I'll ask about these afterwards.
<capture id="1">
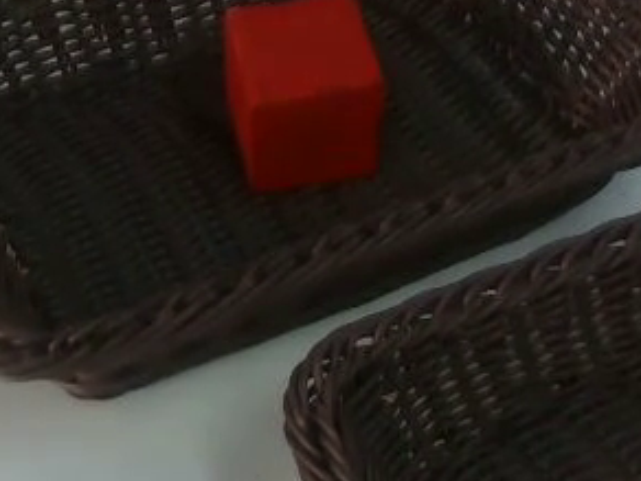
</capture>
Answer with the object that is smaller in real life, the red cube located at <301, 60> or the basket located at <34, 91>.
the red cube

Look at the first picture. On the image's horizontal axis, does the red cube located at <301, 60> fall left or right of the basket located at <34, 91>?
right

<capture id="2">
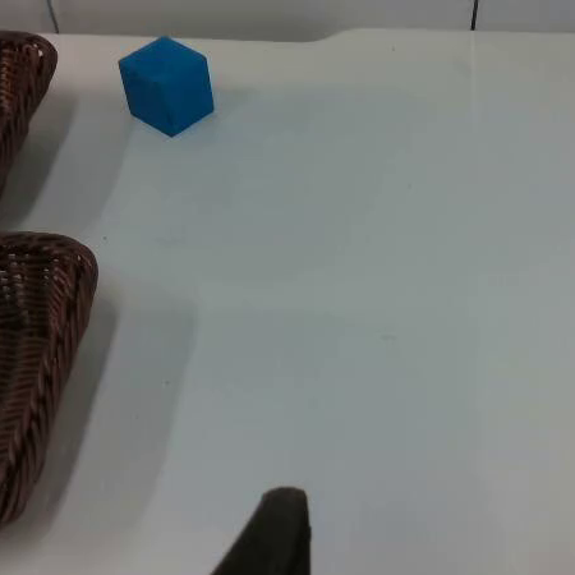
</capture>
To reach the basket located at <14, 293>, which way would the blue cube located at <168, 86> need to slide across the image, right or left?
left

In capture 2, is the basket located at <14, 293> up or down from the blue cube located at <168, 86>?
down

